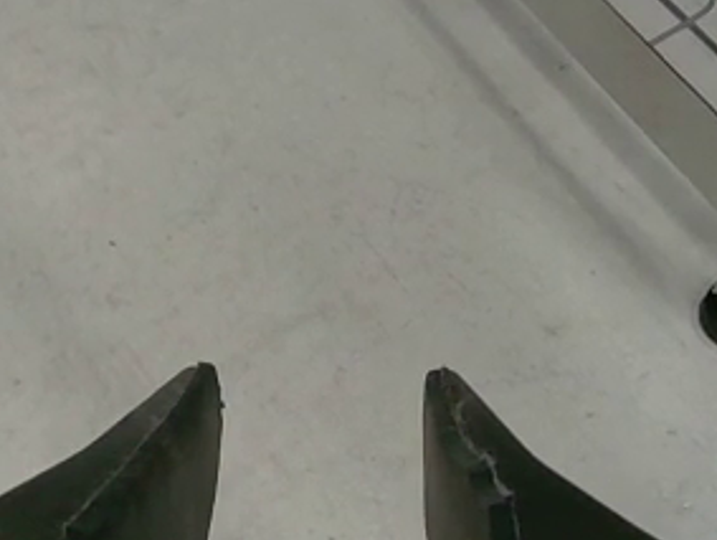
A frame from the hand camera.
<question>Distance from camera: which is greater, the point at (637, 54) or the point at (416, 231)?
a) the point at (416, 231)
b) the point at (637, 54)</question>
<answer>a</answer>
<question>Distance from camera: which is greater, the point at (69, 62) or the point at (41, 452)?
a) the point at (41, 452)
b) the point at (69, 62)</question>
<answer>b</answer>
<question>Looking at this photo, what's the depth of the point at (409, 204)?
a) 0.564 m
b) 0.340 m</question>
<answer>b</answer>
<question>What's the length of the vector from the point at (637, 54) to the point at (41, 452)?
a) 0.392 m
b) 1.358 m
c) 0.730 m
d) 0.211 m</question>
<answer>d</answer>
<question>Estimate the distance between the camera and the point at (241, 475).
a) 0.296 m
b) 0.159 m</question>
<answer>a</answer>
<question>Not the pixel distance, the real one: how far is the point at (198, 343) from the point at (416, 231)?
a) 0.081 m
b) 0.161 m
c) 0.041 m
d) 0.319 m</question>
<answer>a</answer>
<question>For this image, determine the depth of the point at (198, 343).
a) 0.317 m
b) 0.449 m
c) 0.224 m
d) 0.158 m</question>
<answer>a</answer>
